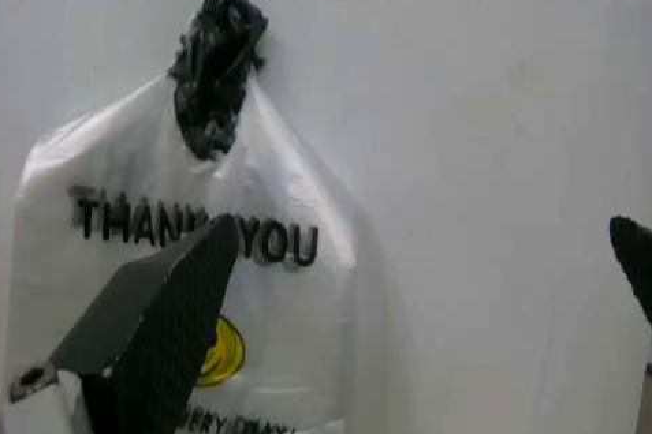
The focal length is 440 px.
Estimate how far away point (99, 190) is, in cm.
43.3
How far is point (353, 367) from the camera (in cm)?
47.6
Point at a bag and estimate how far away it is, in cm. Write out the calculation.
Pixel: (141, 169)
Opposite edges: (15, 212), (352, 231)
Size in pixels = √((352 − 15)² + (231 − 212)²) = 338 px
True size ≈ 32.4 cm
Depth = focal length × true size ÷ size in pixels = 440 × 32.4 ÷ 338 = 42.2 cm
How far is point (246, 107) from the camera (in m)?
0.440
